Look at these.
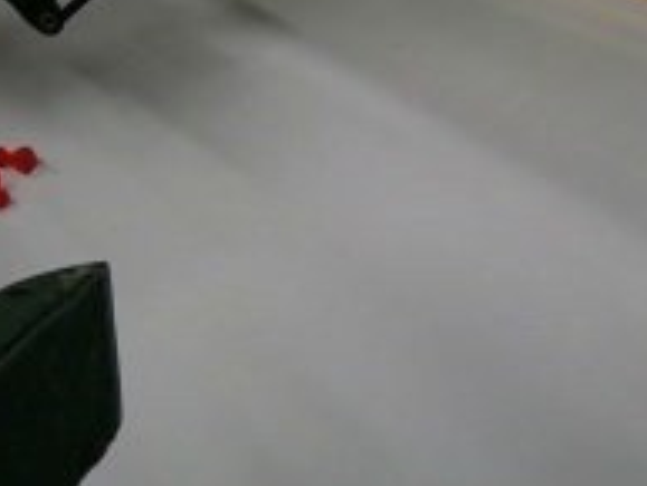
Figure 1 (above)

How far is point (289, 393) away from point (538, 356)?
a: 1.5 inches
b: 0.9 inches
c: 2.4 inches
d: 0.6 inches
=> c
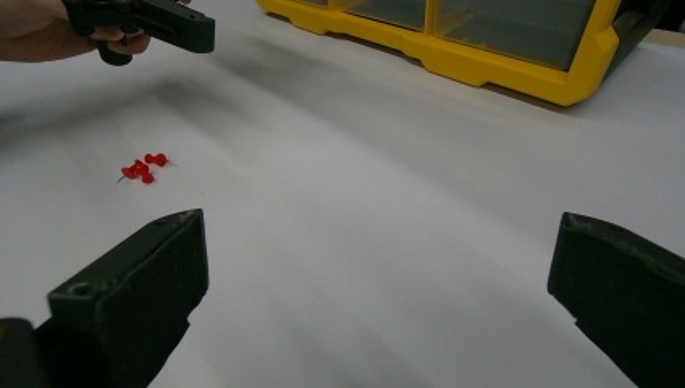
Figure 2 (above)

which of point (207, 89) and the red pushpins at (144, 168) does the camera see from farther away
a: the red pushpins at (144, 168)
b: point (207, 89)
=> b
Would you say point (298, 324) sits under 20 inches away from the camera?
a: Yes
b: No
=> a
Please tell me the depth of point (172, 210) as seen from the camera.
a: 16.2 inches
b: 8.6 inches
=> b
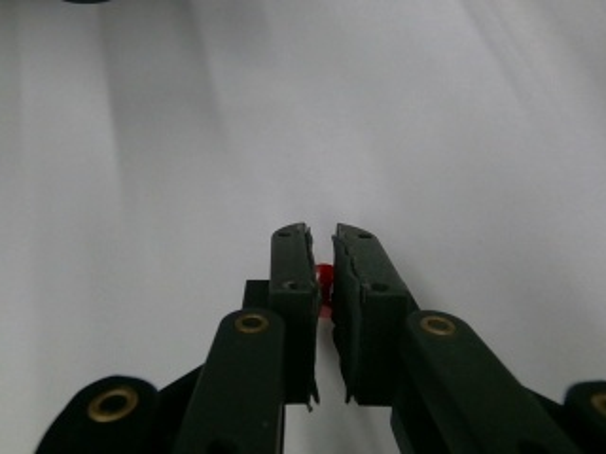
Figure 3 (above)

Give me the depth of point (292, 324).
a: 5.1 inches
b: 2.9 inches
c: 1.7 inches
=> b
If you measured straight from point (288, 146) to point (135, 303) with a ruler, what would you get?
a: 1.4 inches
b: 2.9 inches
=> b
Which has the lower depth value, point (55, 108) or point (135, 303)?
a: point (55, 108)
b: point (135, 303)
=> b
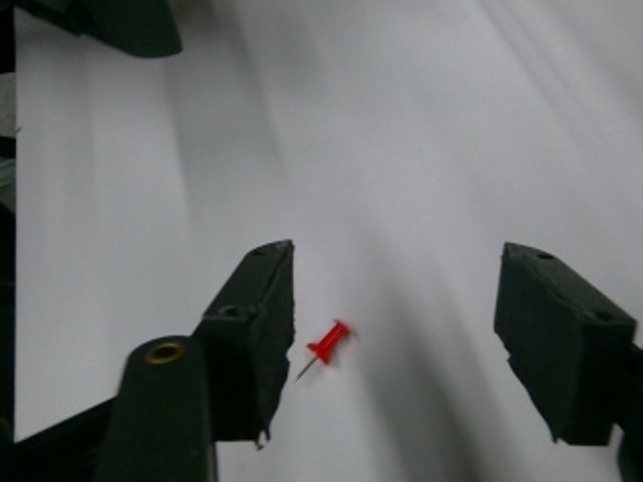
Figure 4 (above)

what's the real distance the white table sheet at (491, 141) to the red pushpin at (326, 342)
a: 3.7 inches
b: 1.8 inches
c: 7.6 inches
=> a
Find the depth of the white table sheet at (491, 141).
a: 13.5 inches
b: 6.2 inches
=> b
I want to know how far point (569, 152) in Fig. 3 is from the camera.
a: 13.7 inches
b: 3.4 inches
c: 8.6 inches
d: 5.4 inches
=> d
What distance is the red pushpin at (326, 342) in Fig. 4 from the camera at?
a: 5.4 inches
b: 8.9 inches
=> a
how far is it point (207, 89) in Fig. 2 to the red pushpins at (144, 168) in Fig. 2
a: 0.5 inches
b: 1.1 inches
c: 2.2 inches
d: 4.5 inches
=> d
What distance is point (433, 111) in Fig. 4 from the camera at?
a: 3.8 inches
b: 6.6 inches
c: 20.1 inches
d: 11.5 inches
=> b
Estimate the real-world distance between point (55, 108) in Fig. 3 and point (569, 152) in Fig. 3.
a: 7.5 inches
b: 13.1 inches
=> a
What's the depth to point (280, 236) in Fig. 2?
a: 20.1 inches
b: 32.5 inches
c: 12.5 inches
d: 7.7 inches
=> d
